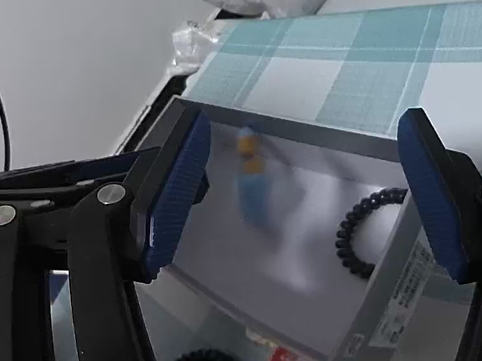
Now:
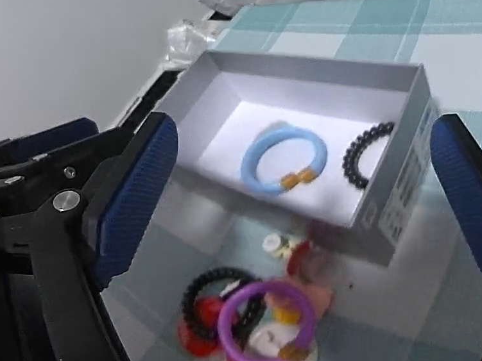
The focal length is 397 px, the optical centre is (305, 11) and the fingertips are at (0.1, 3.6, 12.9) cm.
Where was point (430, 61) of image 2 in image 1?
[445, 97]
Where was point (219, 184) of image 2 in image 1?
[193, 279]
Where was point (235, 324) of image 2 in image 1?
out of view
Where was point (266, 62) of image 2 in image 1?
[243, 117]
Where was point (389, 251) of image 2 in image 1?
[387, 354]
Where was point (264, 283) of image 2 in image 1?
out of view
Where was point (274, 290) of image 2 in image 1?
out of view
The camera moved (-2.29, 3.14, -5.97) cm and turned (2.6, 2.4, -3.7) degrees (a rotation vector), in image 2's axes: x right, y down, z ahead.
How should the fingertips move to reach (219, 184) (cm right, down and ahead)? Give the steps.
Match in image 1: (193, 279)
Lens distortion: too large to triangulate
Depth: about 19.8 cm
Right of the camera: about -4.7 cm
Down from the camera: about 9.5 cm
From the fingertips = (right, down, depth) - fingertips = (-4.7, 9.5, 19.8) - (0.1, 3.6, 12.9) = (-4.8, 5.9, 6.9) cm
Between the fingers? no
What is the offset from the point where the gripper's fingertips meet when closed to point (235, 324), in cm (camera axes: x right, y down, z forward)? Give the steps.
Match in image 1: out of view, so can't triangulate
Depth: about 16.4 cm
Right of the camera: about -3.8 cm
Down from the camera: about 17.2 cm
From the fingertips = (right, down, depth) - fingertips = (-3.8, 17.2, 16.4) - (0.1, 3.6, 12.9) = (-3.9, 13.6, 3.5) cm
Between the fingers? no
